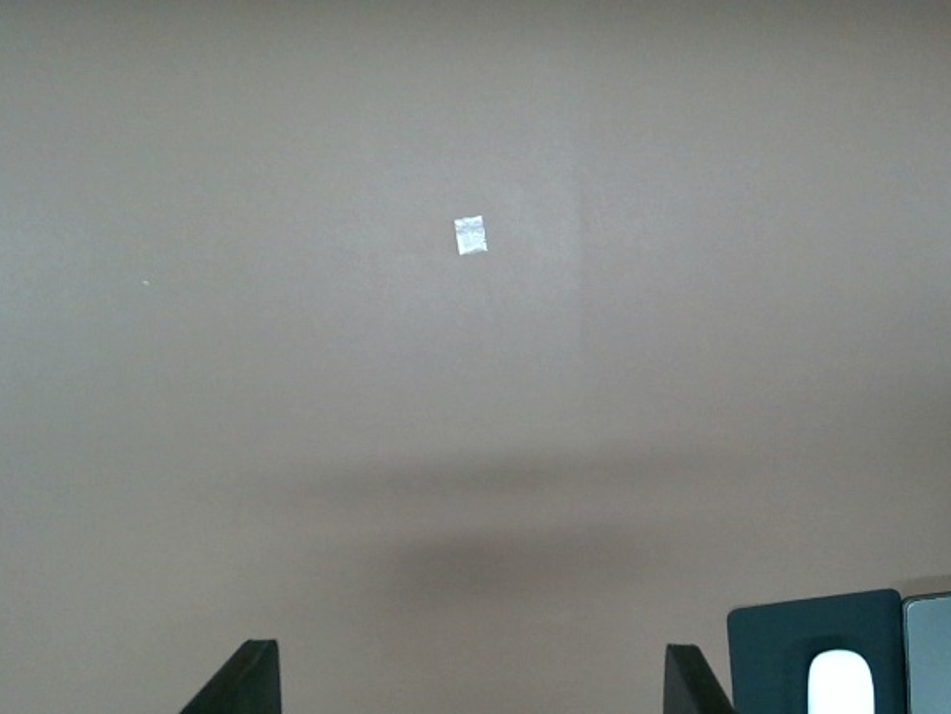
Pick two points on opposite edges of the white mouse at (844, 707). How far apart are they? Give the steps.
True size ≈ 5.9 cm
Opposite edges: (808, 707), (874, 707)
Size in pixels = 874 - 808 = 66 px
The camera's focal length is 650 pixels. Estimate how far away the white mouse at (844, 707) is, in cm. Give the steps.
Depth = focal length · true size / size in pixels = 650 · 5.9 / 66 = 58.1 cm
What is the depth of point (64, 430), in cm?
56.9
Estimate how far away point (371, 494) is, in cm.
58.0
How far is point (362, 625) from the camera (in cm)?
59.7
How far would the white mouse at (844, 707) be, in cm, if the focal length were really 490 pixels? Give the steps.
Depth = focal length · true size / size in pixels = 490 · 5.9 / 66 = 43.8 cm
